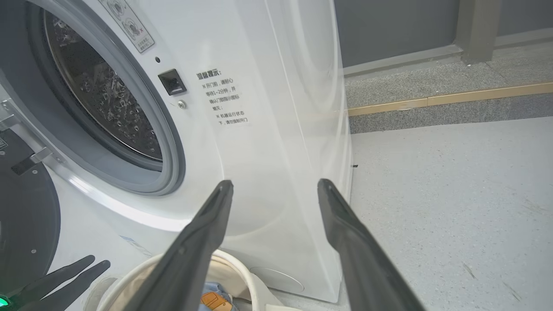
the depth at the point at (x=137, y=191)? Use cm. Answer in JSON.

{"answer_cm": 39.7}

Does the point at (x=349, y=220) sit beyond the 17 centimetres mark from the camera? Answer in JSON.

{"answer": false}

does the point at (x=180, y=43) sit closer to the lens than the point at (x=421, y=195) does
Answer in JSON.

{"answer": true}

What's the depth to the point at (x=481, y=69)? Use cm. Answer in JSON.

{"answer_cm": 72.5}

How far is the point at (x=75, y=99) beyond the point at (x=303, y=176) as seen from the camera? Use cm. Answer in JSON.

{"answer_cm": 17.0}

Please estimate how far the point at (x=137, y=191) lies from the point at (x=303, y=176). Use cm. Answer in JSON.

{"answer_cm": 33.5}

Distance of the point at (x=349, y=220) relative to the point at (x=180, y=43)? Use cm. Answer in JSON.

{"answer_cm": 16.4}

